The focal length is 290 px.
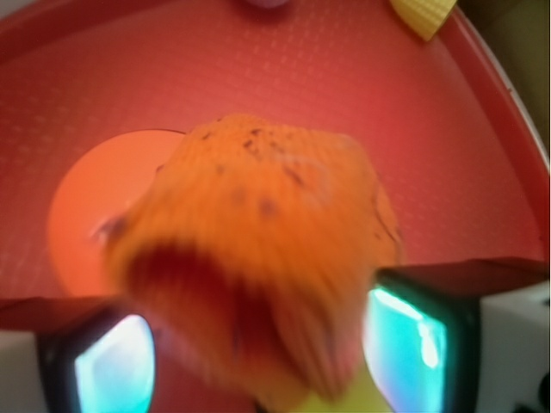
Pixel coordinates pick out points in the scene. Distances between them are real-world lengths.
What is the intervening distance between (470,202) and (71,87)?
23.5 cm

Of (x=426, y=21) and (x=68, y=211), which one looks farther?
(x=426, y=21)

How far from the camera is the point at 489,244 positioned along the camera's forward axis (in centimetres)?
16.8

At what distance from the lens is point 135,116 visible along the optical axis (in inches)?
5.43

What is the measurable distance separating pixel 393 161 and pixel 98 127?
0.158m

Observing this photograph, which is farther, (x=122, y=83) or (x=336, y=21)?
(x=336, y=21)

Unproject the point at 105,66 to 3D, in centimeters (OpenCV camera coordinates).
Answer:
(-8.0, -7.4, 13.9)

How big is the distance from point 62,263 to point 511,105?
0.266m

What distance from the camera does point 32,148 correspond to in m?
0.126

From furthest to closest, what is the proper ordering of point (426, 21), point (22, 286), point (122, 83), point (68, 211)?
point (426, 21) → point (122, 83) → point (22, 286) → point (68, 211)

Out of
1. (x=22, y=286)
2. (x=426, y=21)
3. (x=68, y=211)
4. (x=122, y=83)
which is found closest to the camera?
(x=68, y=211)

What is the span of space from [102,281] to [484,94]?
0.816 feet

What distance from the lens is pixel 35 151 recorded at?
0.413ft

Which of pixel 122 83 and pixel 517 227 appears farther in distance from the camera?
pixel 517 227

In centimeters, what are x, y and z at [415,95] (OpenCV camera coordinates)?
(9.8, -7.3, 17.4)

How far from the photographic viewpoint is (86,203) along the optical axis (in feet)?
0.311

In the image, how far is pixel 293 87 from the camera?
158 mm

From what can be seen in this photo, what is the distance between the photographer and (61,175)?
0.415ft

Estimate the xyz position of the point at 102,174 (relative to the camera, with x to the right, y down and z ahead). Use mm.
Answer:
(-57, -13, 99)

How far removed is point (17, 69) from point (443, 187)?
0.244 meters

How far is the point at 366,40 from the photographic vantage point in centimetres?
17.4

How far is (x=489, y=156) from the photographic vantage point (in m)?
0.180

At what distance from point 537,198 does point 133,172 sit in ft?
0.820
